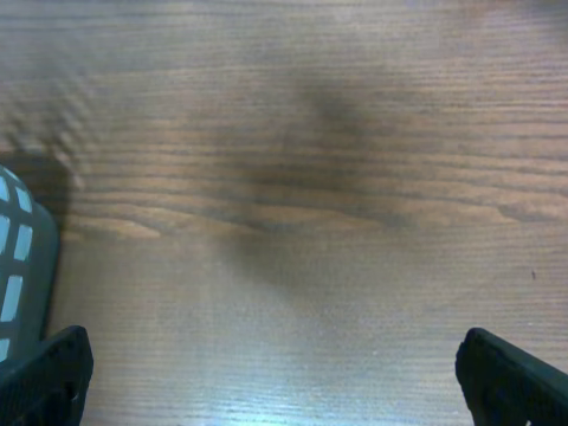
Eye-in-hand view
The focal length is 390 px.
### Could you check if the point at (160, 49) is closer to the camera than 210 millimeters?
no

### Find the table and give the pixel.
(340, 71)

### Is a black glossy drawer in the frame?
no

